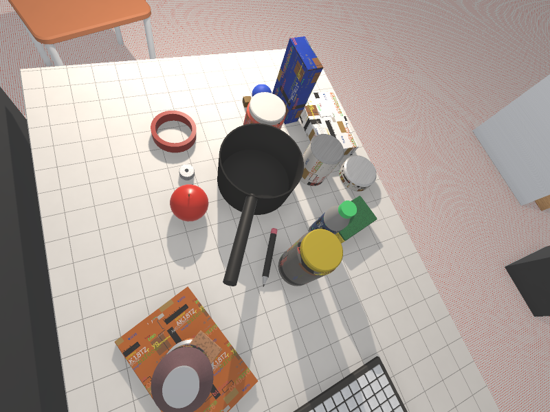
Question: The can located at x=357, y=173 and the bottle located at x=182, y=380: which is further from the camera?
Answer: can

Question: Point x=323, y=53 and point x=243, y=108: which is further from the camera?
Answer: point x=323, y=53

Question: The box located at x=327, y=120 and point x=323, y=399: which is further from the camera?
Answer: box located at x=327, y=120

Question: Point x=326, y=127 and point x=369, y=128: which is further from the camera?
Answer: point x=369, y=128

